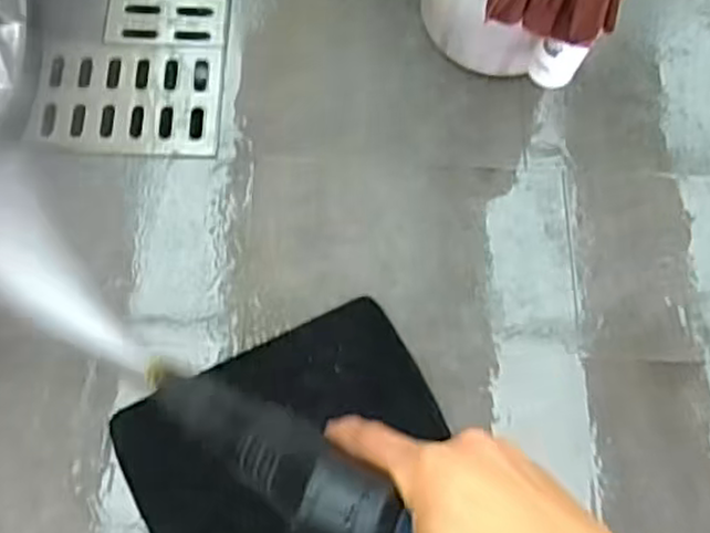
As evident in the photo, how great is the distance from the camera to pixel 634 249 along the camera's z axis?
1.537 metres

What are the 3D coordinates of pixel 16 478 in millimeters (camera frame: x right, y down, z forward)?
(-567, 353, 1326)

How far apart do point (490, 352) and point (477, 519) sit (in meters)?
1.153

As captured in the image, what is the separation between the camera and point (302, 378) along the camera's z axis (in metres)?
1.375

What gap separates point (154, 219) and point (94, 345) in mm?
256

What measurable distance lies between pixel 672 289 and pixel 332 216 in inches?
26.10

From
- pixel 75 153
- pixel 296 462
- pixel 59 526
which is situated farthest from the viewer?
pixel 75 153

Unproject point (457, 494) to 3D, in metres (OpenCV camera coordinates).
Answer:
(0.042, 0.094, 0.339)

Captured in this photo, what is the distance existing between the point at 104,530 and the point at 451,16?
108.7 centimetres

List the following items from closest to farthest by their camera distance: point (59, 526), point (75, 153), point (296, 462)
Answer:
point (296, 462) < point (59, 526) < point (75, 153)

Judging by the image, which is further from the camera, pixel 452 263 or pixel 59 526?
pixel 452 263

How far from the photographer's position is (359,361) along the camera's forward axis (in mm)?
1401

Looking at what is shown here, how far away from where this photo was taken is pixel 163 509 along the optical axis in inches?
51.09

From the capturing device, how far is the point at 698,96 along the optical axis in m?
1.647

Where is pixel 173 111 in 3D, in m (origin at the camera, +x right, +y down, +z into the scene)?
(-0.366, -0.312, 1.555)

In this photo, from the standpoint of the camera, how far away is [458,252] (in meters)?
1.498

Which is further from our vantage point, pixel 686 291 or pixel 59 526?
pixel 686 291

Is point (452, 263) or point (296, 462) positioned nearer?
point (296, 462)

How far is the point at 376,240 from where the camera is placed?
1.467 metres

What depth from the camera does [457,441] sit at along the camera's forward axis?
36.3 centimetres

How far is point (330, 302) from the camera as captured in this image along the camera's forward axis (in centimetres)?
144.1

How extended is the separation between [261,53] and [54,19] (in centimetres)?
42.7

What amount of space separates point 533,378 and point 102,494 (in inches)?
30.25
